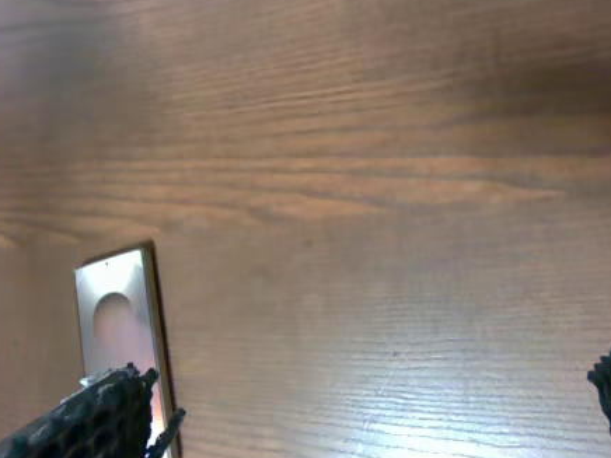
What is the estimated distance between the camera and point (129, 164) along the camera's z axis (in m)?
0.390

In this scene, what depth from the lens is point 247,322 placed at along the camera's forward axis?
326 millimetres

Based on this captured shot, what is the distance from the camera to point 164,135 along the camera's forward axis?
1.238ft

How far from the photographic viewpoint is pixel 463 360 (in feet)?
0.853

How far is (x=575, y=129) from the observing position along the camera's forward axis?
0.245 m

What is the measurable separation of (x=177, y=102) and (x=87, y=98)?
10.0 cm

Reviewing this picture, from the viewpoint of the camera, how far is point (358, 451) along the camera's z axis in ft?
0.925

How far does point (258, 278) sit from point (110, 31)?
0.265 meters

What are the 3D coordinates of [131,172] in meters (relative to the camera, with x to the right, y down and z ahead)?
(-0.140, -0.046, 0.388)

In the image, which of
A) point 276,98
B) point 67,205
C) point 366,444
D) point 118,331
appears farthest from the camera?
point 67,205

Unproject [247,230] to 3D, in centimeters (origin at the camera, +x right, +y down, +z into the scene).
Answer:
(-4.0, 0.1, 33.4)

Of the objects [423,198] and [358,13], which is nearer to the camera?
[423,198]

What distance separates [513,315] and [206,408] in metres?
0.221

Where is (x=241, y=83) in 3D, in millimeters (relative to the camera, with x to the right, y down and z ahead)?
(-47, -110, 351)

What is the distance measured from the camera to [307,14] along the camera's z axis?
13.07 inches

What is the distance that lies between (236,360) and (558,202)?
23.5cm

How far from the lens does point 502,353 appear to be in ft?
0.823

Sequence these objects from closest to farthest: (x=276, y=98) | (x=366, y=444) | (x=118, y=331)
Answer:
(x=366, y=444)
(x=276, y=98)
(x=118, y=331)

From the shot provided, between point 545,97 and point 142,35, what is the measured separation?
1.070 ft

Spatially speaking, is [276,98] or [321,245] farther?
[276,98]

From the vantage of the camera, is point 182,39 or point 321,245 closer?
point 321,245

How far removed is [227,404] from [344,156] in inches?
7.50

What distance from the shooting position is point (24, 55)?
18.25 inches
